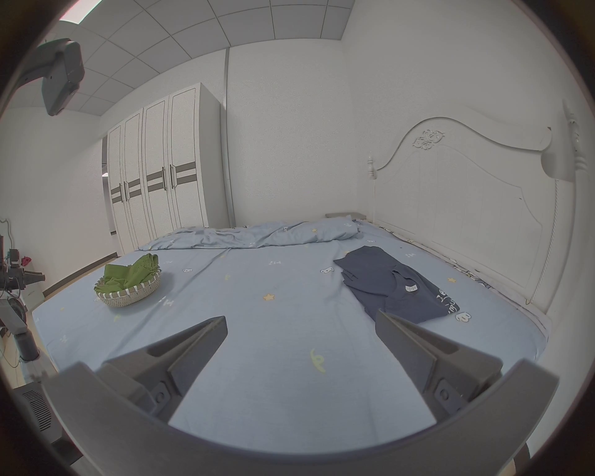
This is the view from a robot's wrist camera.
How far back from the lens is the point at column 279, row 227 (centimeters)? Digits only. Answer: 103.7
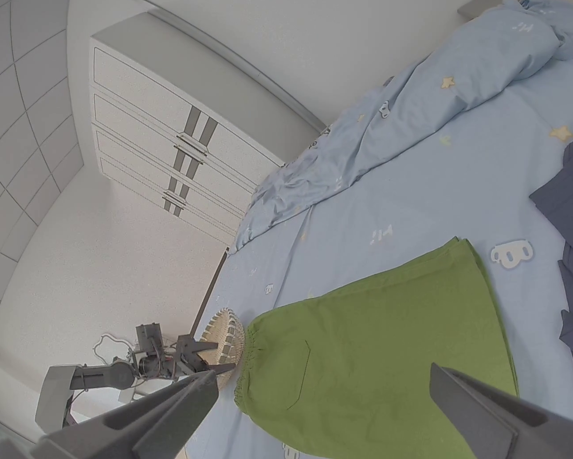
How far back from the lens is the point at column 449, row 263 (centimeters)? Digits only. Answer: 24.3
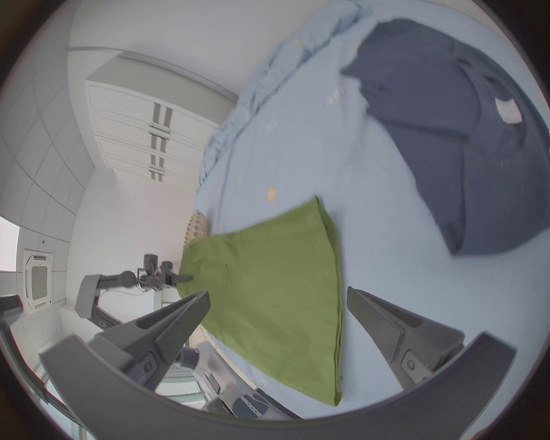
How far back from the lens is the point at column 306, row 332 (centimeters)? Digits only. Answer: 17.2
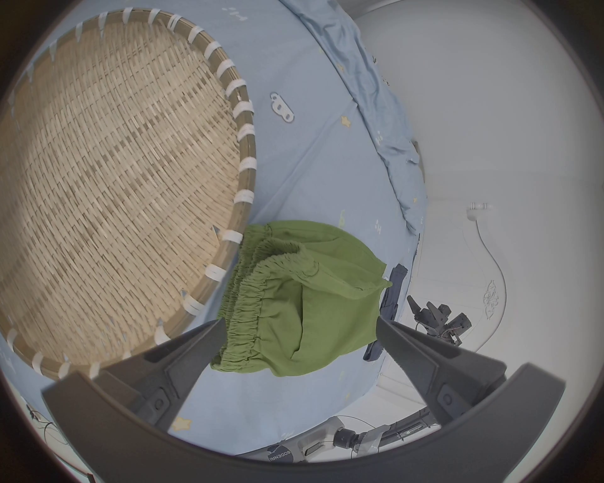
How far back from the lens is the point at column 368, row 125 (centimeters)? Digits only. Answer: 39.6
